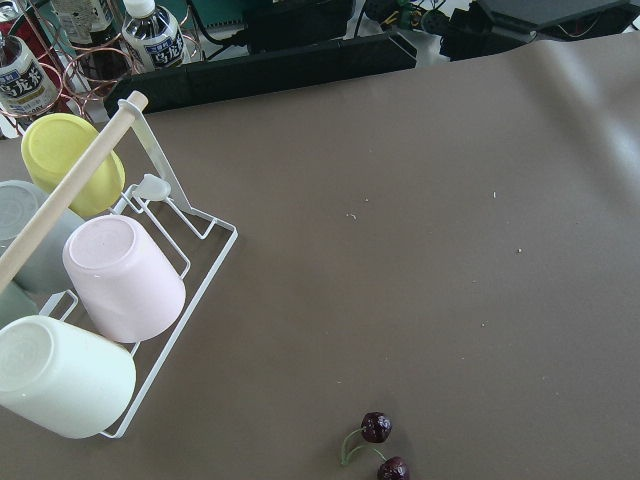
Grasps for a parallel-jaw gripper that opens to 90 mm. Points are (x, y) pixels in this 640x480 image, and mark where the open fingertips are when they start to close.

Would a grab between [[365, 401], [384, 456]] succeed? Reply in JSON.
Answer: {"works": true}

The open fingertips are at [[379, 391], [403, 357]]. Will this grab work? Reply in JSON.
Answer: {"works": false, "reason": "misses"}

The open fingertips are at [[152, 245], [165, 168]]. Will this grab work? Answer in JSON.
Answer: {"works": true}

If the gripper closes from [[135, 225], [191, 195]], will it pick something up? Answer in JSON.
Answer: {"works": true}

